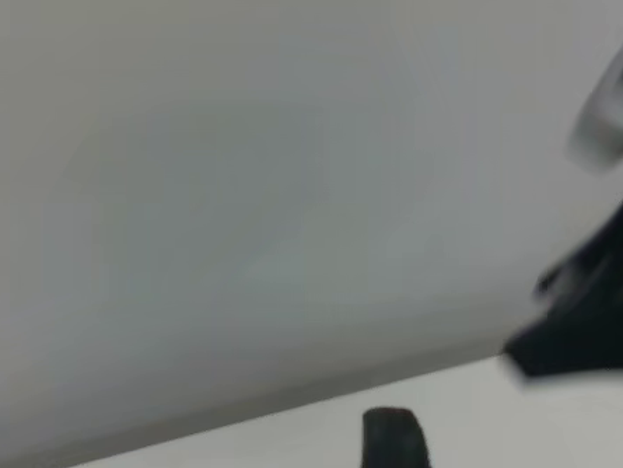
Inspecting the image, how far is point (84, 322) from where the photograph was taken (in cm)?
66.0

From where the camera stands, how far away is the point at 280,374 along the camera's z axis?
31.72 inches

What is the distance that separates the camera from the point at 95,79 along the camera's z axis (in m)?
0.54

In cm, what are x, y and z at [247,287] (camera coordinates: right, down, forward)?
(-5.4, 4.5, 71.2)

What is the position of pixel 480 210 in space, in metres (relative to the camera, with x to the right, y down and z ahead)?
(0.152, -0.020, 0.778)

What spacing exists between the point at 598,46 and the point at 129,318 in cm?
43.4

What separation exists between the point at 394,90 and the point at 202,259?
7.70 inches

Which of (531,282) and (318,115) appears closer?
(318,115)

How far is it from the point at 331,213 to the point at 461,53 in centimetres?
15.8

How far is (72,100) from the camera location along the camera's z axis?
1.764ft

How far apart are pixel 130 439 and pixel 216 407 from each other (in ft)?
0.27

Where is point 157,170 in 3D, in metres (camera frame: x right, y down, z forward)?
(-0.107, -0.044, 0.599)

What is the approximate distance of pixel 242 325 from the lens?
74.0 centimetres

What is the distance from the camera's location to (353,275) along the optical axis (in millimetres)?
760

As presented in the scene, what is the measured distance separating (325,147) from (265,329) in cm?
18.9

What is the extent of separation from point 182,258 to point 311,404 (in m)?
0.21

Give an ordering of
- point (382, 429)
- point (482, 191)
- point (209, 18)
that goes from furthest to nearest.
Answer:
point (482, 191)
point (209, 18)
point (382, 429)

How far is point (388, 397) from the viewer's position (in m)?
0.79

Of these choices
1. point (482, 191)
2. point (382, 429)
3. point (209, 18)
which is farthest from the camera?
point (482, 191)

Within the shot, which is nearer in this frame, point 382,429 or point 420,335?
point 382,429

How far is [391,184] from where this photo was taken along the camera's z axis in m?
0.71

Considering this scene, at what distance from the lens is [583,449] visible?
30.83 inches
